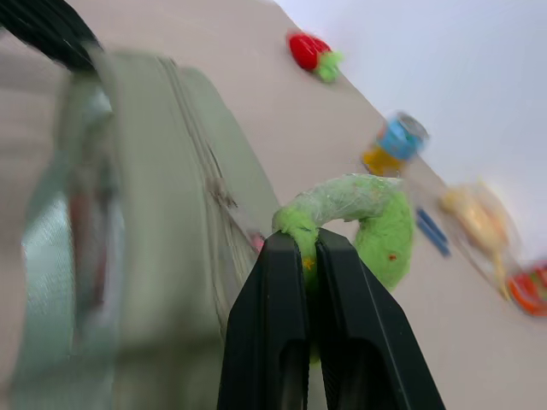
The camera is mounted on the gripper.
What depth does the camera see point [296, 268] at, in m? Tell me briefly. Around 0.071m.
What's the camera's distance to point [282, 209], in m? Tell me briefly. I'd estimate 0.096m.
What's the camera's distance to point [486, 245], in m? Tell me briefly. Estimated at 0.487m.
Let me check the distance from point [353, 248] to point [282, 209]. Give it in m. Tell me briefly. My estimate is 0.025m.
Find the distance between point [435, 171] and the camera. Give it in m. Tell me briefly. Looks like 0.604m.
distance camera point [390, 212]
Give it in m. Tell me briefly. I'd estimate 0.118m.
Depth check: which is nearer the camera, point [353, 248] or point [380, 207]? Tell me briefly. Point [353, 248], by the look of it.
